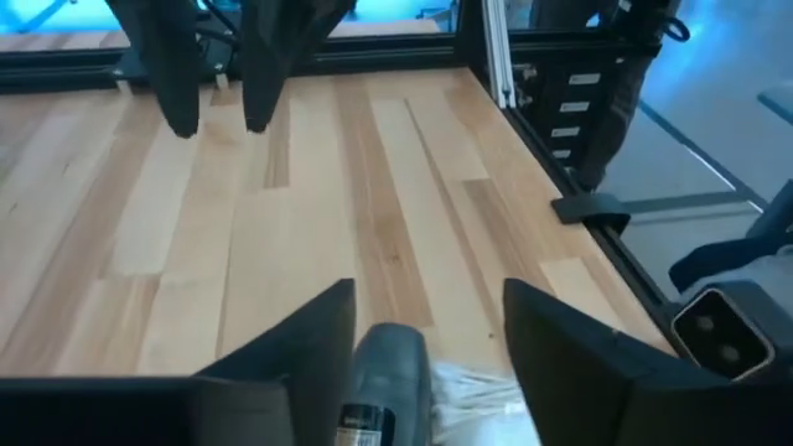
> To grab the bottle @ column 384, row 384, do I steer left or right? Answer in JSON.
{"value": "left"}
> Project the fingertip-to-bottle @ column 384, row 384 vector onto the approach axis: how long is it, in cm? A rough figure will do. Answer in JSON.
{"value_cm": 5}
> From the hand camera, give the bottle @ column 384, row 384's vertical offset from the gripper centerline. Give it in cm. A rough figure will do. Answer in JSON. Count down as positive.
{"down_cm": 7}
